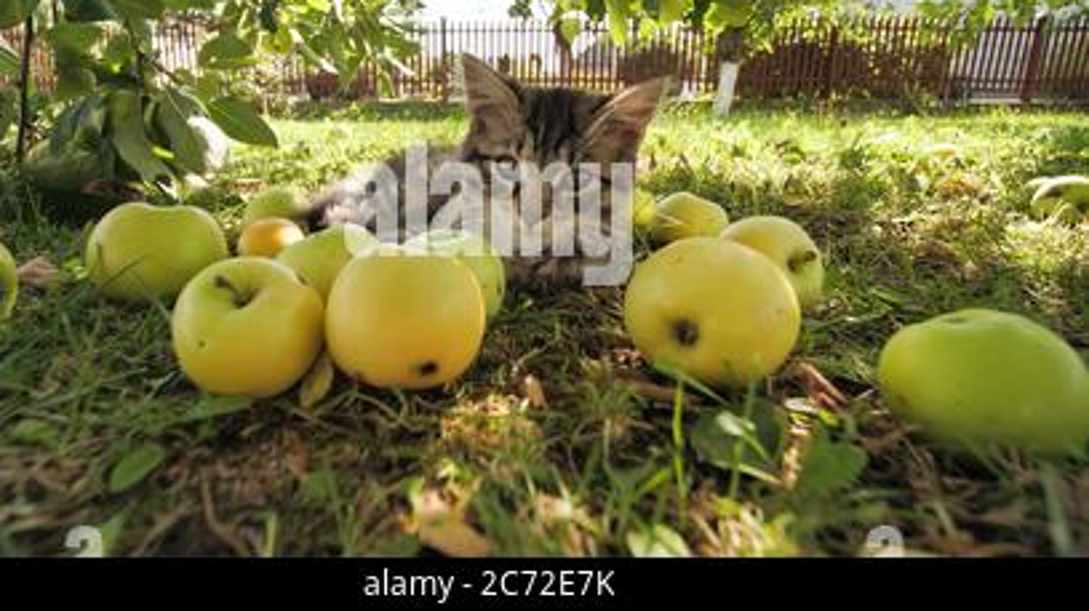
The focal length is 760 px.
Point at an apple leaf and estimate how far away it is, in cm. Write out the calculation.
Location: (134, 137)
Edges: (116, 92), (153, 180)
Span in the image = √((153 − 116)² + (180 − 92)²) = 95 px
True span ≈ 5.4 cm
Depth = focal length × true span / span in the image = 760 × 5.4 / 95 = 43.2 cm
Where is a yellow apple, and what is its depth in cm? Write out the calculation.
Location: (711, 313)
Edges: (628, 292), (796, 332)
Span in the image = √((796 − 628)² + (332 − 292)²) = 173 px
True span ≈ 6.8 cm
Depth = focal length × true span / span in the image = 760 × 6.8 / 173 = 29.9 cm
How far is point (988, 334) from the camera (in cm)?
26.8
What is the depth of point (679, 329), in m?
0.30
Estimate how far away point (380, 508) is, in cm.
25.4
